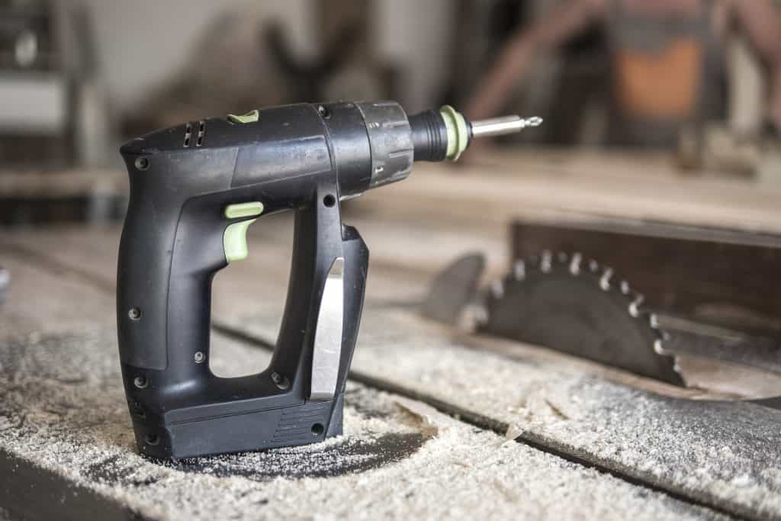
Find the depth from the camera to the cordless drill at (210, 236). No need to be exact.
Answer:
approximately 545 mm
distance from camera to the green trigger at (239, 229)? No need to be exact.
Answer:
approximately 551 mm
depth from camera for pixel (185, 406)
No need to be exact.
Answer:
approximately 544 mm
